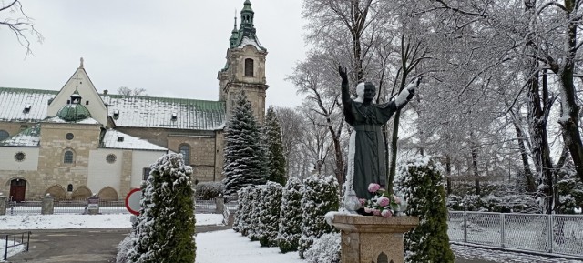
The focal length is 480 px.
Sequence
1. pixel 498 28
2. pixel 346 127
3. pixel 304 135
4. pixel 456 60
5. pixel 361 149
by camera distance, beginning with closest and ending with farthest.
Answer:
1. pixel 361 149
2. pixel 498 28
3. pixel 456 60
4. pixel 346 127
5. pixel 304 135

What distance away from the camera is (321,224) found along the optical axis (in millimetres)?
12555

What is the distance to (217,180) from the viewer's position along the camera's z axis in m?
55.1

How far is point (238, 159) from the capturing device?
43250 millimetres

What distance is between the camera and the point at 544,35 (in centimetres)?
990

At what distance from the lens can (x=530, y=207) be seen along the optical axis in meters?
25.4

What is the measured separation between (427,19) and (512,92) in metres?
3.16

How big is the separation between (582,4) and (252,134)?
34803 millimetres

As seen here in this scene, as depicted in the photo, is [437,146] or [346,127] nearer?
[437,146]

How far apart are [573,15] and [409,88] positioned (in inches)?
217

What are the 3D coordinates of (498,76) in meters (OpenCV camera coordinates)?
(5.24, -1.38, 12.02)

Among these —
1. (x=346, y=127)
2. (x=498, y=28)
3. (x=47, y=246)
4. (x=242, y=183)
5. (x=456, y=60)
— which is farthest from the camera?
(x=242, y=183)

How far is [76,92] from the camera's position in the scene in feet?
164

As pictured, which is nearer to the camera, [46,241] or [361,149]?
[361,149]

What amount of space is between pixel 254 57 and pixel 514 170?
33.9m

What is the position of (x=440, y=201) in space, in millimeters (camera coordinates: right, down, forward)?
(3136, 1477, 10016)

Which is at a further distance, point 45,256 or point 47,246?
point 47,246

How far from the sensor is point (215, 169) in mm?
55781

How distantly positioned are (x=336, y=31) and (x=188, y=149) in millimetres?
37116

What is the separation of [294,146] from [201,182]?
13.7 metres

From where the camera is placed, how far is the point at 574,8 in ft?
32.8

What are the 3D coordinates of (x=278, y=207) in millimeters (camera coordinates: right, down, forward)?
(-469, 2685, 16891)

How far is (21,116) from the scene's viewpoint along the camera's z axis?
52.1m
